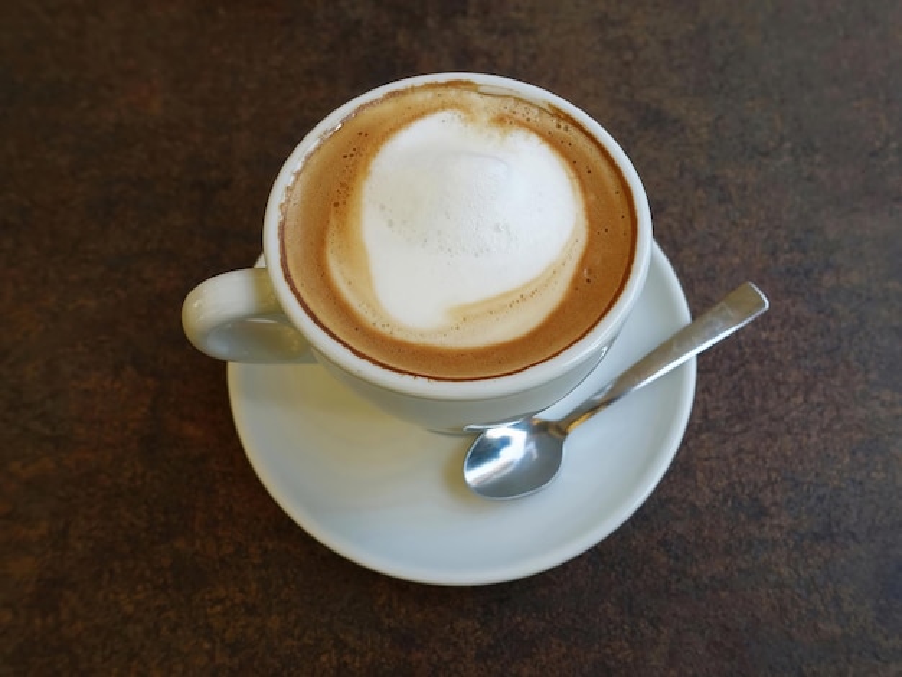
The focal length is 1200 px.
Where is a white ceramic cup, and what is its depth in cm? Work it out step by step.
Location: (424, 402)
Endpoints: (182, 320), (644, 281)
Apparent span = √((644 - 182)² + (320 - 281)²) = 464 px
True span ≈ 12.2 cm
Distance = focal length · true span / apparent span = 1200 · 12.2 / 464 = 31.6 cm
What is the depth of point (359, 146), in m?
0.339
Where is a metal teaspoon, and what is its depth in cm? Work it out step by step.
Location: (545, 438)
Endpoints: (470, 487), (761, 294)
Apparent span = √((761 - 470)² + (487 - 294)²) = 349 px
True span ≈ 10.5 cm
Distance = focal length · true span / apparent span = 1200 · 10.5 / 349 = 36.1 cm
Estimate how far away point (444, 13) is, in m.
0.471
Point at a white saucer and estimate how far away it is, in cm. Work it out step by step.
Location: (422, 478)
Endpoints: (267, 487), (682, 435)
Apparent span = √((682 - 267)² + (487 - 435)²) = 418 px
True span ≈ 12.3 cm
Distance = focal length · true span / apparent span = 1200 · 12.3 / 418 = 35.3 cm
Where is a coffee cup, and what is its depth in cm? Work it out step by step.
Location: (441, 251)
Endpoints: (182, 316), (644, 203)
Apparent span = √((644 - 182)² + (316 - 203)²) = 476 px
True span ≈ 12.7 cm
Distance = focal length · true span / apparent span = 1200 · 12.7 / 476 = 32.0 cm
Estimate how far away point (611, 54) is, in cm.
46.0
